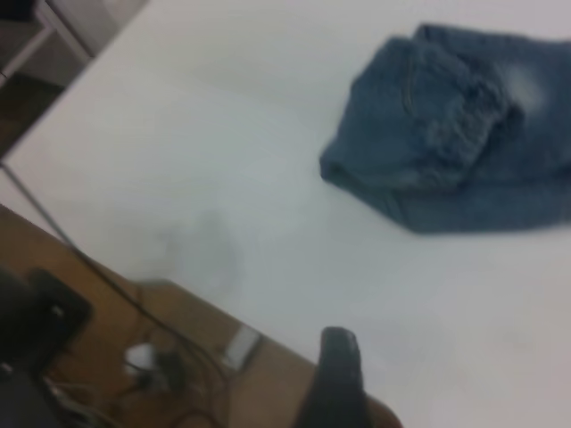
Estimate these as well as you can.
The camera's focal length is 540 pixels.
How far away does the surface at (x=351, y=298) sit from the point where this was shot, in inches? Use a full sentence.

From where the picture was taken, the surface at (x=351, y=298) is about 24.1 inches away.

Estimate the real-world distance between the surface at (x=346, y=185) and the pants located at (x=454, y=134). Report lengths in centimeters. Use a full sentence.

A string stretched from the surface at (x=346, y=185) to the pants located at (x=454, y=134) would measure 13.9 centimeters.

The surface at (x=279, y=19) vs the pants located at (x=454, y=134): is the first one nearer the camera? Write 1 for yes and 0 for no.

0

